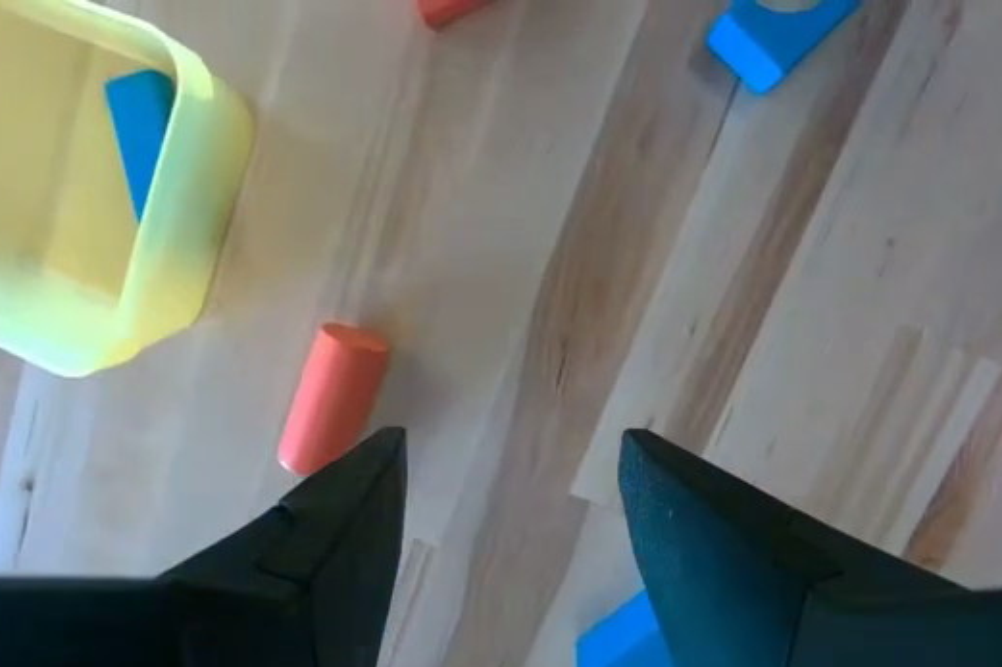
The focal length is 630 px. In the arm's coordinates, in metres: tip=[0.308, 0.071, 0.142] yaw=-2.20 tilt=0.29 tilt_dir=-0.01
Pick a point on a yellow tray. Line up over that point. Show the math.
Yellow tray: at (72, 296)
Going straight down, the gripper lands at: (558, 357)
Gap right in the picture ≈ -0.223 m
Gap up in the picture ≈ 0.026 m
Picture right, in the arm's axes = (cos(yaw), sin(yaw)) = (cos(-2.20), sin(-2.20)) = (-0.589, -0.808)
Picture up, in the arm's axes = (-sin(yaw), cos(yaw)) = (0.808, -0.589)
Move = gap right × picture right + gap up × picture up = -0.223 × (-0.589, -0.808) + 0.026 × (0.808, -0.589) = (0.152, 0.165) m
Goal = tip + move = (0.308, 0.071) + (0.152, 0.165) = (0.460, 0.236) m
Length of the move = √(0.152² + 0.165²) = 0.224 m
Lined up already (within 0.02 m)? 0.224 ≥ 0.02, so no
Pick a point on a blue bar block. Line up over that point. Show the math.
Blue bar block: at (137, 93)
Going straight down, the gripper lands at: (558, 357)
Gap right in the picture ≈ -0.168 m
Gap up in the picture ≈ 0.109 m
Picture right, in the arm's axes = (cos(yaw), sin(yaw)) = (cos(-2.20), sin(-2.20)) = (-0.589, -0.808)
Picture up, in the arm's axes = (-sin(yaw), cos(yaw)) = (0.808, -0.589)
Move = gap right × picture right + gap up × picture up = -0.168 × (-0.589, -0.808) + 0.109 × (0.808, -0.589) = (0.187, 0.072) m
Goal = tip + move = (0.308, 0.071) + (0.187, 0.072) = (0.495, 0.143) m
Length of the move = √(0.187² + 0.072²) = 0.200 m
Lined up already (within 0.02 m)? 0.200 ≥ 0.02, so no
